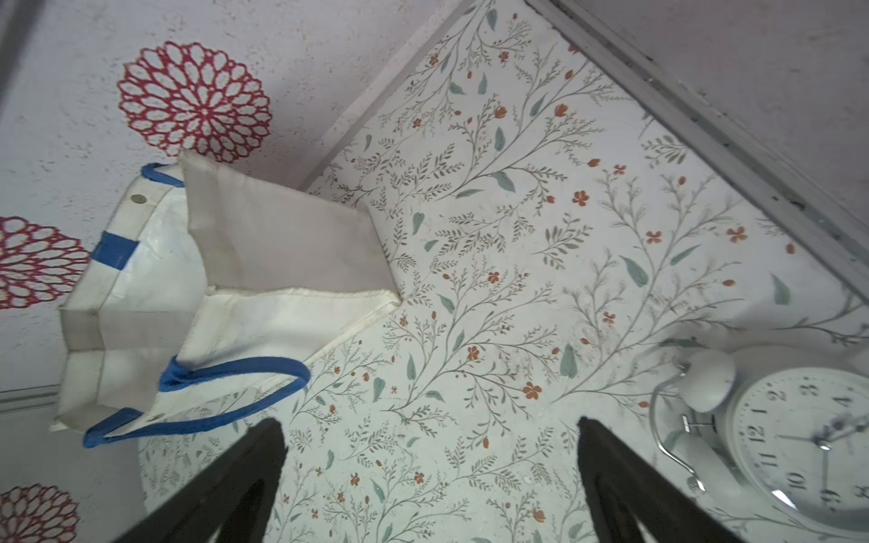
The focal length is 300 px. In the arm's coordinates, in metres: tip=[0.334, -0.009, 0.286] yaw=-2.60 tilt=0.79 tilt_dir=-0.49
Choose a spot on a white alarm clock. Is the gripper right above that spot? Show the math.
White alarm clock: pixel (780, 445)
Spot straight below the gripper: (548, 363)
Error right in the image ≈ 0.168 m
Error up in the image ≈ -0.047 m
Image right, in the arm's axes = (cos(yaw), sin(yaw)) = (cos(-2.60), sin(-2.60)) = (-0.857, -0.516)
Image up, in the arm's axes = (-sin(yaw), cos(yaw)) = (0.516, -0.857)
Move = error right × image right + error up × image up = 0.168 × (-0.857, -0.516) + (-0.047) × (0.516, -0.857) = (-0.168, -0.046) m
New position = tip + move = (0.334, -0.009) + (-0.168, -0.046) = (0.166, -0.055) m
Distance to move = √((-0.168)² + (-0.046)²) = 0.174 m
Lined up (within 0.02 m)? 0.174 ≥ 0.02, so no
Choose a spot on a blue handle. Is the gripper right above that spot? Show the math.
Blue handle: pixel (176, 378)
Spot straight below the gripper: (548, 363)
Error right in the image ≈ -0.247 m
Error up in the image ≈ -0.005 m
Image right, in the arm's axes = (cos(yaw), sin(yaw)) = (cos(-2.60), sin(-2.60)) = (-0.857, -0.516)
Image up, in the arm's axes = (-sin(yaw), cos(yaw)) = (0.516, -0.857)
Move = error right × image right + error up × image up = -0.247 × (-0.857, -0.516) + (-0.005) × (0.516, -0.857) = (0.209, 0.132) m
New position = tip + move = (0.334, -0.009) + (0.209, 0.132) = (0.543, 0.123) m
Distance to move = √(0.209² + 0.132²) = 0.247 m
Lined up (within 0.02 m)? 0.247 ≥ 0.02, so no
